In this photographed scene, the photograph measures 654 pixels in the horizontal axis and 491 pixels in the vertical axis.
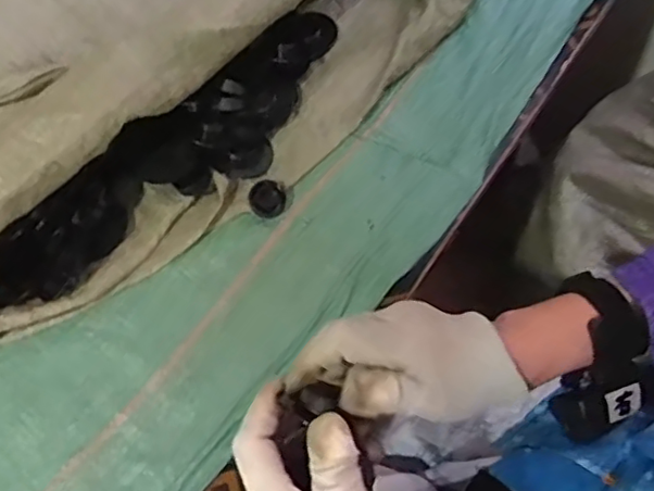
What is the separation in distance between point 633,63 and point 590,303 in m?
0.642

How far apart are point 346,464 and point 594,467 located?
158mm

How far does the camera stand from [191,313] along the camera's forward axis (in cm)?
48.2

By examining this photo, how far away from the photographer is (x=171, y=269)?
49.5cm

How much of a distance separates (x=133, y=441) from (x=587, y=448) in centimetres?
29.1

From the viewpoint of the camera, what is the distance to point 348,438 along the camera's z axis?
34.5 cm

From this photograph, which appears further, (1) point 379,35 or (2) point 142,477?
(1) point 379,35

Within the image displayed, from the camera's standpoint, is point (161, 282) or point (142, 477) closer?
point (142, 477)

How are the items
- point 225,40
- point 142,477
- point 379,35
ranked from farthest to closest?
point 379,35 > point 225,40 > point 142,477

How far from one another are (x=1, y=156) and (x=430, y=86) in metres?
0.319

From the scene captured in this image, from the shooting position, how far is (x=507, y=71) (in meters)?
0.537

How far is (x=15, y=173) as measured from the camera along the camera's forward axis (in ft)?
1.387

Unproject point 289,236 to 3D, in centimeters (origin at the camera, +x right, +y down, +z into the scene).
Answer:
(-2.8, -0.7, 50.1)

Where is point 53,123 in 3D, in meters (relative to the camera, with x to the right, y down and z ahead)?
(-0.175, -0.078, 0.427)

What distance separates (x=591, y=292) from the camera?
404mm

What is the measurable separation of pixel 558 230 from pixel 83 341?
0.455 m

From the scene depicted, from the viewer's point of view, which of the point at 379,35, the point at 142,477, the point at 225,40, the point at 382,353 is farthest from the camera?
the point at 379,35

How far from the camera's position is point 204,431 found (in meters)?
0.443

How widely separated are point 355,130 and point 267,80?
3.21 inches

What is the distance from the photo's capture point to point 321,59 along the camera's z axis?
56.6 cm

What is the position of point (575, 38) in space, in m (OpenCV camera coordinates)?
(0.202, -0.169, 0.542)

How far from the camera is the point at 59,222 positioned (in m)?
0.499

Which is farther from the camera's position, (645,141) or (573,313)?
(645,141)
